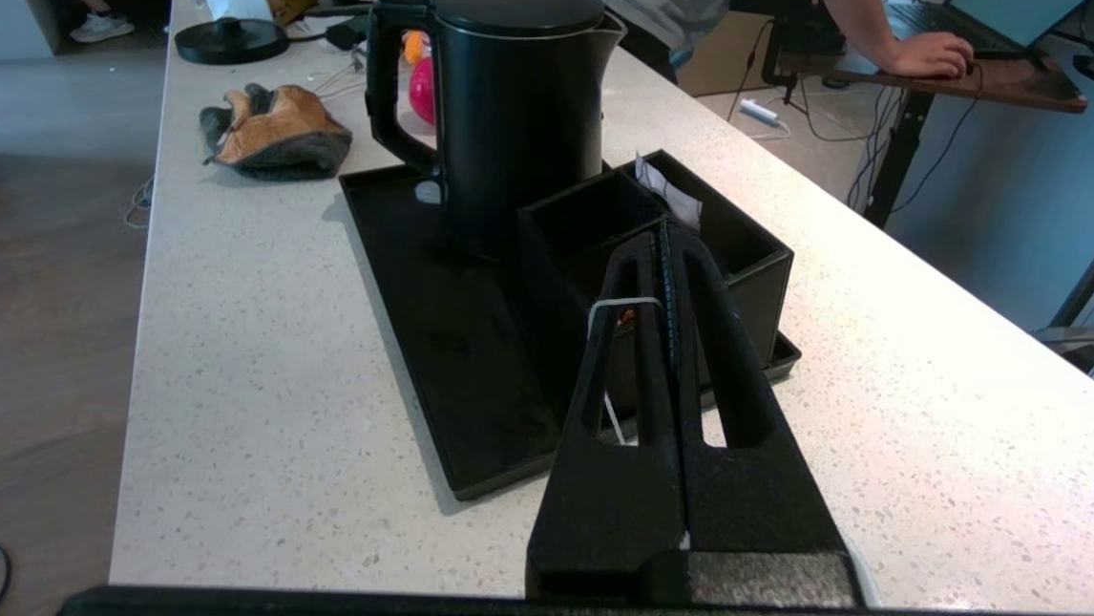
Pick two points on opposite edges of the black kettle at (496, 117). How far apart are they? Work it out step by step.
Physical size ≈ 18.9 cm
Edges: (367, 102), (599, 130)
Apparent size = √((599 − 367)² + (130 − 102)²) = 234 px
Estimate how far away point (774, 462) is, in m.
0.077
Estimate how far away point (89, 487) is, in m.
1.269
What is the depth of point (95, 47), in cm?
334.0
